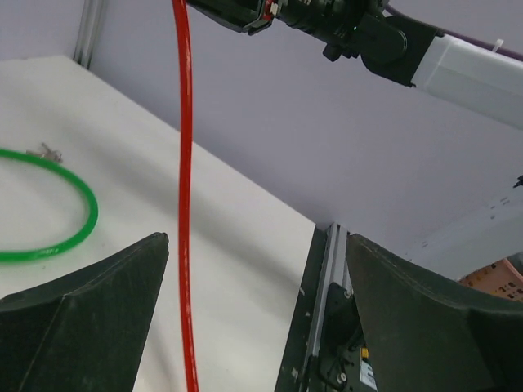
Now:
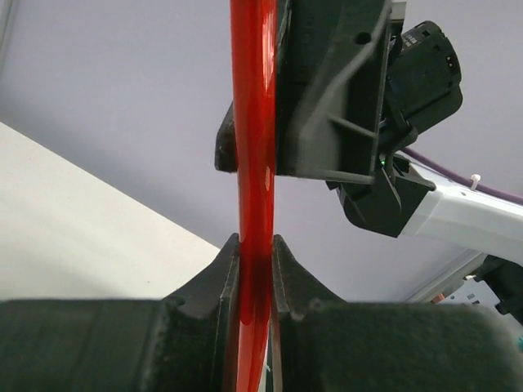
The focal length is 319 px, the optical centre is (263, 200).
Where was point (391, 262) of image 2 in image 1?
[448, 218]
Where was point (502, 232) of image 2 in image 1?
[519, 98]
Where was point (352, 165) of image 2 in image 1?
moved
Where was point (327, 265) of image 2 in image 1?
[377, 218]
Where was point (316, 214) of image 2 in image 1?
[365, 162]
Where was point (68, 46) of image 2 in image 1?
[150, 13]
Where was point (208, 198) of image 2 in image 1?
[262, 146]
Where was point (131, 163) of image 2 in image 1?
[197, 114]
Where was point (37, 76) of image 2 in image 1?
[128, 41]
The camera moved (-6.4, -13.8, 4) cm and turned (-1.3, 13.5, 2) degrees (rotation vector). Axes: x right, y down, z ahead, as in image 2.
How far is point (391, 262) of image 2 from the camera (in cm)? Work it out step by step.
Same point in image 1: (448, 218)
Lens distortion: small
With the camera's turn undone = (448, 218) rotated by (1.3, -13.5, -2) degrees = (358, 205)
Shift in y = 205 - 262 = -57 px
Pixels from centre = 205 - 200 = 5 px
Depth = (focal length * move down - pixels from centre * move ahead) / shift = (319 * (-13.8) - 5 * 4) / (-57) = (-4402.2 - 20) / (-57) = -4422.2 / (-57) = 77.6 cm
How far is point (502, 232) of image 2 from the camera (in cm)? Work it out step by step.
Same point in image 1: (519, 98)
Lens distortion: small
With the camera's turn undone = (519, 98) rotated by (1.3, -13.5, -2) degrees = (412, 98)
Shift in y = 98 - 232 = -134 px
Pixels from centre = 98 - 200 = -102 px
Depth = (focal length * move down - pixels from centre * move ahead) / shift = (319 * (-13.8) - (-102) * 4) / (-134) = (-4402.2 - (-408)) / (-134) = -3994.2 / (-134) = 29.8 cm
